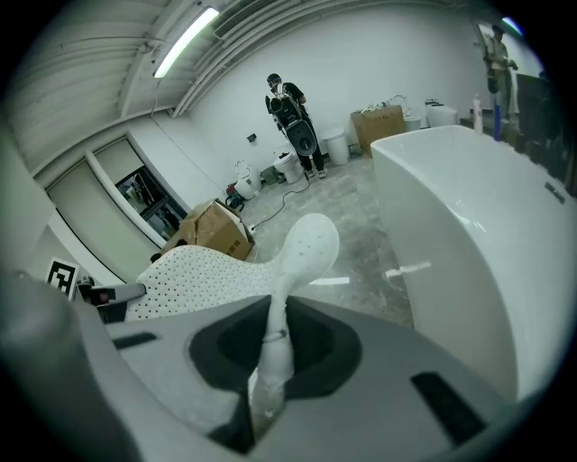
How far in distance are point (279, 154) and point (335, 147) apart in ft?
3.18

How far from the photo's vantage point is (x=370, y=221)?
37.65 inches

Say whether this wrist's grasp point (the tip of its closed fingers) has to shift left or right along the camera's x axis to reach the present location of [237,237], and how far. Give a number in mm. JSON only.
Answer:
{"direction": "left", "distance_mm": 418}

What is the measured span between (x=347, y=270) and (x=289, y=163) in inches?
75.34

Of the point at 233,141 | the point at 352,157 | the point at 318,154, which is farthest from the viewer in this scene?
the point at 233,141

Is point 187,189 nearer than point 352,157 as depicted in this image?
No

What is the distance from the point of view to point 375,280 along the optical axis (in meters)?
0.66

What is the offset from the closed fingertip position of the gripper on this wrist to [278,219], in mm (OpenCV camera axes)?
(-36, -185, 1551)

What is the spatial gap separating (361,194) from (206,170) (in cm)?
301.3

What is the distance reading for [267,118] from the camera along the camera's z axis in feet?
7.25

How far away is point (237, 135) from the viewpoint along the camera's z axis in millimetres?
2538

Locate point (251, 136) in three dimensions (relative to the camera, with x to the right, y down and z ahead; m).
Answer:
(-0.636, -1.962, 2.487)

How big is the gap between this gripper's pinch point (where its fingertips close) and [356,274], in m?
0.81

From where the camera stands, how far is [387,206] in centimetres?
66.8

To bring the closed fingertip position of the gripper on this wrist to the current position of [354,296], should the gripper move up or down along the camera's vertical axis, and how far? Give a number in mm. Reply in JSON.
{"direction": "down", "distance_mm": 312}

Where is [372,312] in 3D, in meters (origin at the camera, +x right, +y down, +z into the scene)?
(0.459, 0.414, 0.549)

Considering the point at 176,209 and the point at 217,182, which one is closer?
the point at 176,209

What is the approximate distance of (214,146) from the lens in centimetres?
277.0

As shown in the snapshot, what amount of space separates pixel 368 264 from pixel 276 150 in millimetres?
2446

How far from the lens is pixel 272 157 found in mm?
2769

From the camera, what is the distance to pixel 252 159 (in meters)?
2.87

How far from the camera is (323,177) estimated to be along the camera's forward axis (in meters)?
1.92

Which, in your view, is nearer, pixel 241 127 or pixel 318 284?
pixel 318 284

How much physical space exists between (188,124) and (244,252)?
335.1 cm

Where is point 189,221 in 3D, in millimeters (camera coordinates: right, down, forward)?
(-808, -79, 1069)

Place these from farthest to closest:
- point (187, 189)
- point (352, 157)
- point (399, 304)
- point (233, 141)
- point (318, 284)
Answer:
1. point (233, 141)
2. point (187, 189)
3. point (352, 157)
4. point (318, 284)
5. point (399, 304)

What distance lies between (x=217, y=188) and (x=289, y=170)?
5.670 feet
